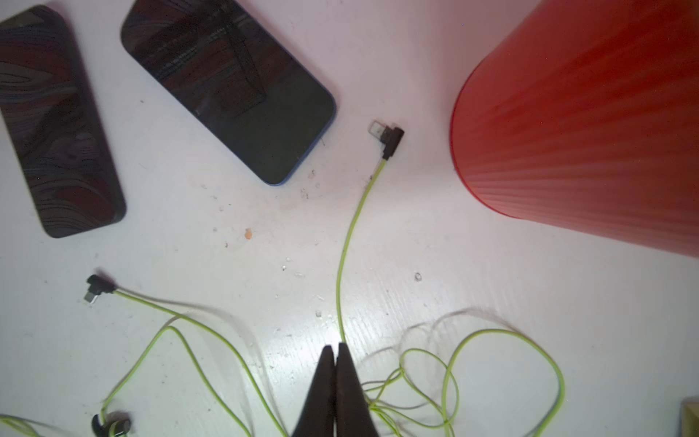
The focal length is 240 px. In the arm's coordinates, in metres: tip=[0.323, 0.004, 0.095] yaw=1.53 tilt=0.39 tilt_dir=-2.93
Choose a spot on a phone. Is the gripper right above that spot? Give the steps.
Phone: at (200, 44)
Where the gripper would land: (351, 281)
Gap right in the picture: about -0.106 m
Gap up in the picture: about 0.156 m
Picture right, in the arm's axes = (cos(yaw), sin(yaw)) = (cos(1.53), sin(1.53)) = (0.041, 0.999)
Picture up, in the arm's axes = (-sin(yaw), cos(yaw)) = (-0.999, 0.041)
Move = gap right * picture right + gap up * picture up = -0.106 * (0.041, 0.999) + 0.156 * (-0.999, 0.041) = (-0.160, -0.099) m
Goal = tip + move = (0.323, 0.004) + (-0.160, -0.099) = (0.163, -0.095) m
Distance to move = sqrt((-0.160)^2 + (-0.099)^2) = 0.188 m
Lined up (within 0.02 m)? 0.188 >= 0.02, so no
